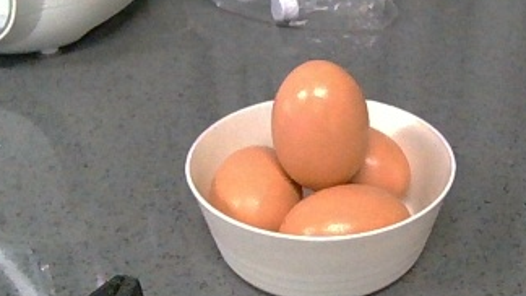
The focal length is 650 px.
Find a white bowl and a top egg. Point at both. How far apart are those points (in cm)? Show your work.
White bowl: pixel (353, 265), depth ~ 25.1 cm
Top egg: pixel (320, 116), depth ~ 26.6 cm
Difference in the image plane ~ 6.0 cm
Depth difference = 26.6 - 25.1 = 1.5 cm
Straight-line distance = sqrt(difference in the image plane**2 + depth difference**2) = sqrt(6.0**2 + 1.5**2) = 6.2 cm
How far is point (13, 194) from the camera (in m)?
0.340
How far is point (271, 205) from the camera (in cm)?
27.5
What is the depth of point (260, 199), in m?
0.275
